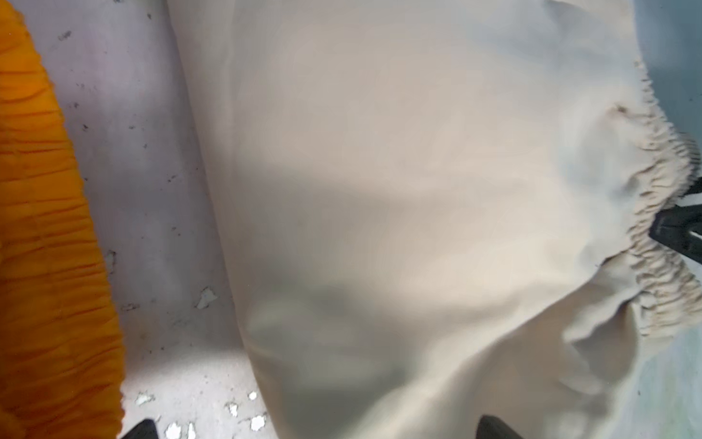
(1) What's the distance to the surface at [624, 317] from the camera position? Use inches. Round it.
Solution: 7 in.
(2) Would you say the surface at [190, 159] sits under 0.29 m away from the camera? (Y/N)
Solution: Y.
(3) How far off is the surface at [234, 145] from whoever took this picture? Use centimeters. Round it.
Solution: 12 cm.
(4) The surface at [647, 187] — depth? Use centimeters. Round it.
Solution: 17 cm.
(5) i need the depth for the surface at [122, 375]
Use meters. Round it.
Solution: 0.10 m.
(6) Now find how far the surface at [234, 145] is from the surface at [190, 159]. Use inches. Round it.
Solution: 1 in.
